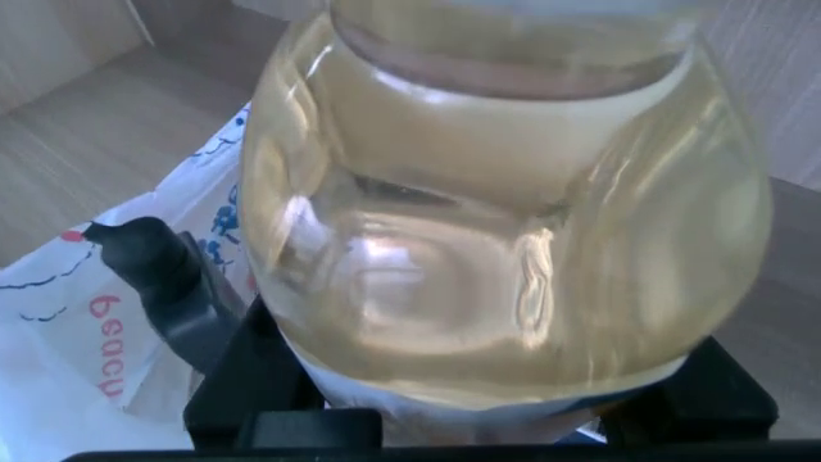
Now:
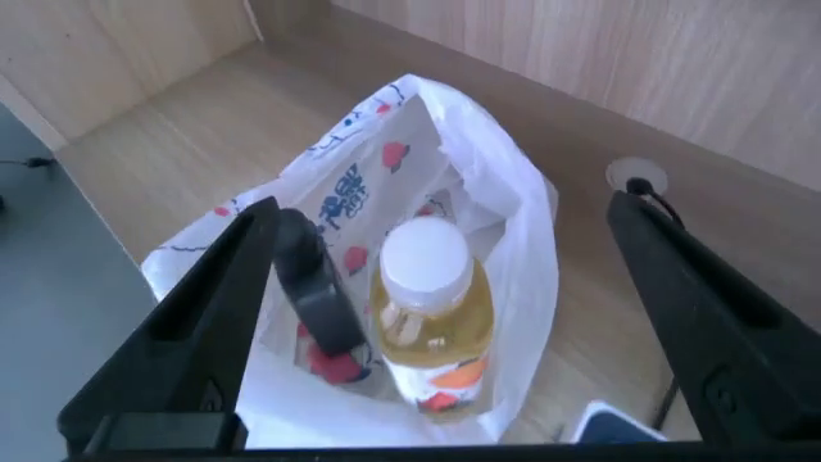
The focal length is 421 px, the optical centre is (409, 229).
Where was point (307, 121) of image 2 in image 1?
[204, 128]
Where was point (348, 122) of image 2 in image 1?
[236, 121]
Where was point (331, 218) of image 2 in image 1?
[227, 231]
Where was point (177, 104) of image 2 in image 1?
[48, 118]
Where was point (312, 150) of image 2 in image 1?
[196, 157]
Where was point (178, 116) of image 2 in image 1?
[49, 131]
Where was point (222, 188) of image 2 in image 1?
[102, 209]
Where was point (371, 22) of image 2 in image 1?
[275, 23]
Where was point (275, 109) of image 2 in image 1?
[167, 118]
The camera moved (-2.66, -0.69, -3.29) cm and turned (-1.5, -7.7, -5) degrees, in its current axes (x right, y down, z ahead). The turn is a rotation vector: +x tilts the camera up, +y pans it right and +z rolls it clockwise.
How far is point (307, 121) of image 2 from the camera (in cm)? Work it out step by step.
Same point in image 1: (204, 128)
Lens distortion: small
With the camera's turn undone = (204, 128) rotated by (1.5, 7.7, 5) degrees = (278, 108)
Parallax in x = 278 - 307 = -29 px
Pixels from centre = 278 - 409 = -131 px
Depth = (focal length * move right - pixels from centre * move ahead) / parallax = (421 * (-2.66) - (-131) * (-3.29)) / (-29) = (-1119.86 - 430.99) / (-29) = -1550.85 / (-29) = 53.5 cm
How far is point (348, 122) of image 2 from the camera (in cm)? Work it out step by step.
Same point in image 1: (236, 121)
Lens distortion: small
With the camera's turn undone = (236, 121) rotated by (1.5, 7.7, 5) degrees = (308, 102)
Parallax in x = 308 - 348 = -40 px
Pixels from centre = 308 - 409 = -101 px
Depth = (focal length * move right - pixels from centre * move ahead) / parallax = (421 * (-2.66) - (-101) * (-3.29)) / (-40) = (-1119.86 - 332.29) / (-40) = -1452.15 / (-40) = 36.3 cm
